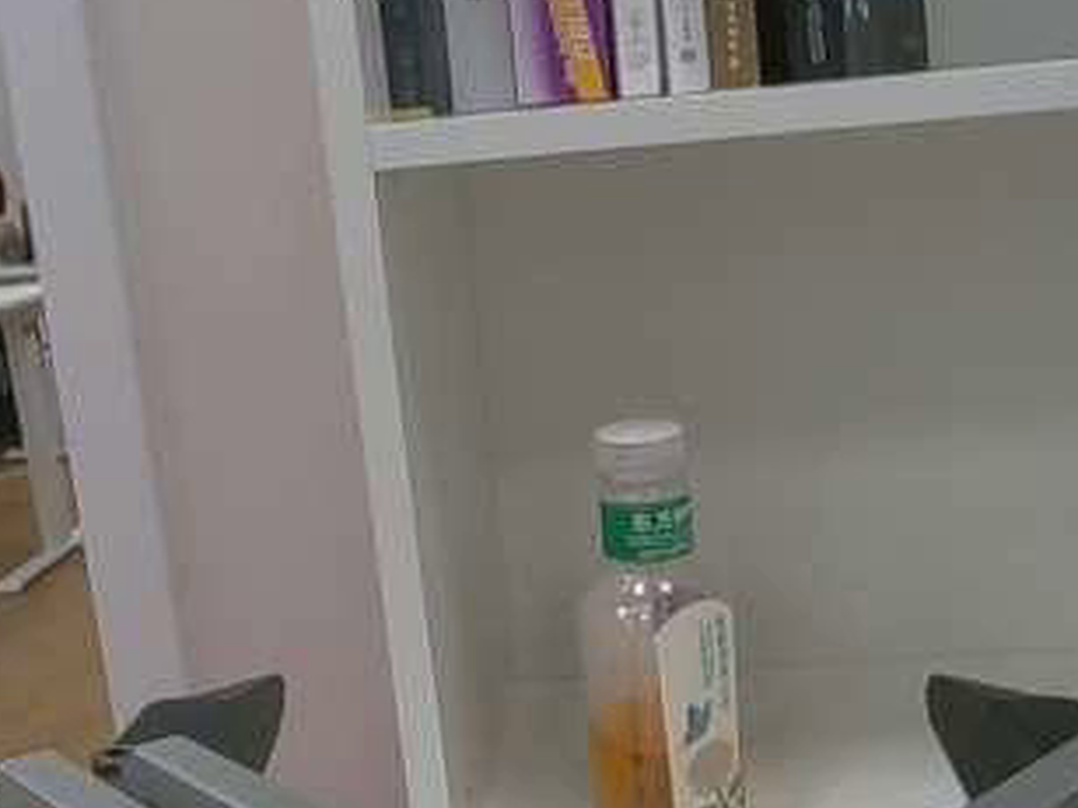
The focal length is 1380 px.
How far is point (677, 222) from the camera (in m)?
0.79
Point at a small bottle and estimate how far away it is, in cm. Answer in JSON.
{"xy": [652, 627], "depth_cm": 59.8}
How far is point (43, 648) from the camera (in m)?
3.12
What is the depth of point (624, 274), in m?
0.80
